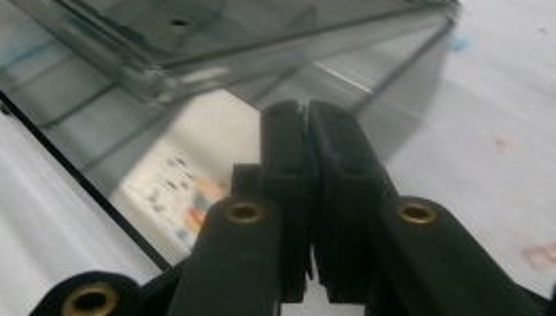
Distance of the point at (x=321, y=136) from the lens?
roughly 9 cm
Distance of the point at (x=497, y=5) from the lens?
roughly 23 cm
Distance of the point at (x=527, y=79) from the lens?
roughly 20 cm
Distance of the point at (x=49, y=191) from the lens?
roughly 17 cm
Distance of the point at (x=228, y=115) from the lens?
roughly 16 cm
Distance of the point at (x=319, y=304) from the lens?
roughly 14 cm
